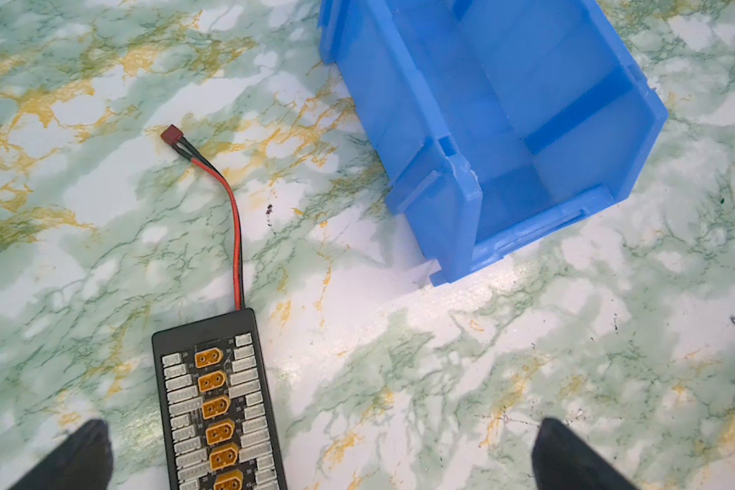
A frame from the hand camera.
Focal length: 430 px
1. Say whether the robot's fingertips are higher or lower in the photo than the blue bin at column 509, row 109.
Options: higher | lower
lower
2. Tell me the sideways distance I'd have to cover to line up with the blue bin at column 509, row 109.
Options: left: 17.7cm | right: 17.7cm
right: 17.7cm
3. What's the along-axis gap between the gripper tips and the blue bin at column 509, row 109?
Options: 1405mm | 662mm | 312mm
312mm
